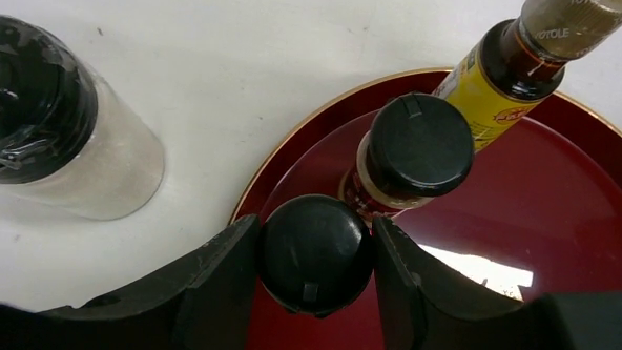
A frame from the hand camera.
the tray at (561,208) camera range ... 27 cm
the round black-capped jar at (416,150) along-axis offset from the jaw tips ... 2 cm
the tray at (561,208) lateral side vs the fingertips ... right
